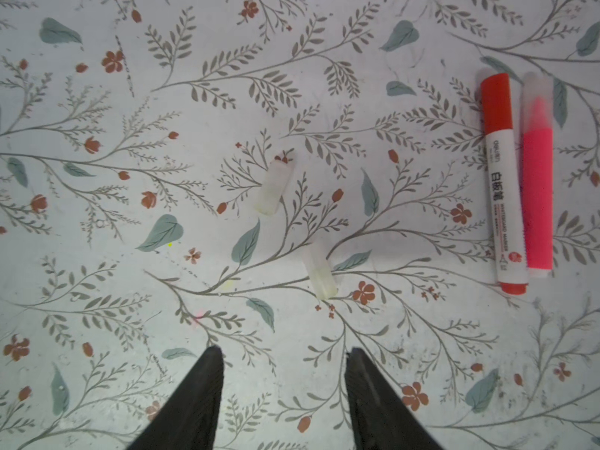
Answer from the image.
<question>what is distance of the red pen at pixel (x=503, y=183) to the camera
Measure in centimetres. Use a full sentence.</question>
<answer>Relative to the camera, the red pen at pixel (x=503, y=183) sits at a depth of 18.2 cm.</answer>
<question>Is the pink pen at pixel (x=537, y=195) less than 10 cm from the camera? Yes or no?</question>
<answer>no</answer>
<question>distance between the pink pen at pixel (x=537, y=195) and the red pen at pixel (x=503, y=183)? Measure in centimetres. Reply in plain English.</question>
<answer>Straight-line distance, the pink pen at pixel (x=537, y=195) to the red pen at pixel (x=503, y=183): 2.3 cm.</answer>
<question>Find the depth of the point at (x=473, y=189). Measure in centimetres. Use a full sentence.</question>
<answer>Along the camera's viewing axis, the point at (x=473, y=189) is 19.4 cm out.</answer>
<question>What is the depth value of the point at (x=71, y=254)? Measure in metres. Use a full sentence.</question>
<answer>From the lens, the point at (x=71, y=254) is about 0.168 m away.</answer>
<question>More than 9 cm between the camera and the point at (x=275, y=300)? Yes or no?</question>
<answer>yes</answer>
